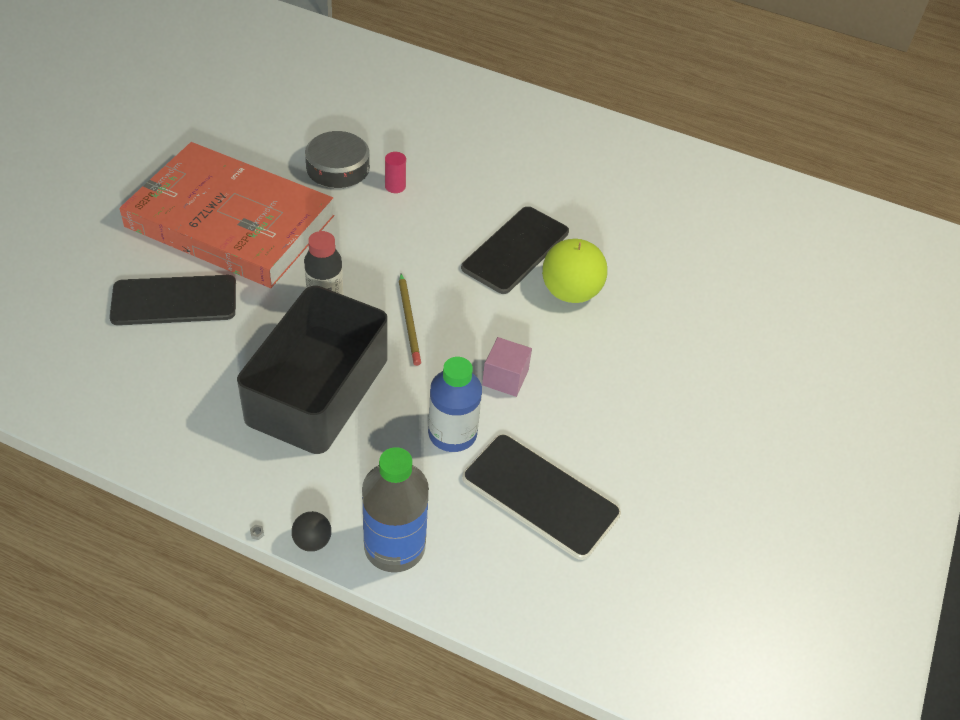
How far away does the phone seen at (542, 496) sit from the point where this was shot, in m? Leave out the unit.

1.12

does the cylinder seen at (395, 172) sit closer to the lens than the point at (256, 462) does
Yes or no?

no

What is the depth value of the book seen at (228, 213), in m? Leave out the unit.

1.33

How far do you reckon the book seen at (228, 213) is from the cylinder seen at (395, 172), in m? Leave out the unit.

0.22

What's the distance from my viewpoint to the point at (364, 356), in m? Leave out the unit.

1.15

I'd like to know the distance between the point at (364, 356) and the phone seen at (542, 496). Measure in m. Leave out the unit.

0.24

